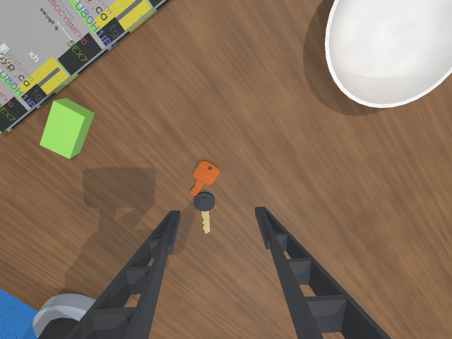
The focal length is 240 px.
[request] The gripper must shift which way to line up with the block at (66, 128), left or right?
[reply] left
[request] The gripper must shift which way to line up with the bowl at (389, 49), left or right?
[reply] right
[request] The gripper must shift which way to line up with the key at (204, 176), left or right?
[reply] left
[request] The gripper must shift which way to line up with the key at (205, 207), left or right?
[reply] left
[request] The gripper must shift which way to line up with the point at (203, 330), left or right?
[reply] left
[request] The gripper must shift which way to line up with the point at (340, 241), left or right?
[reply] right
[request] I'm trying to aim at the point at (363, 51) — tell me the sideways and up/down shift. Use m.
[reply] right: 0.123 meters, up: 0.089 meters
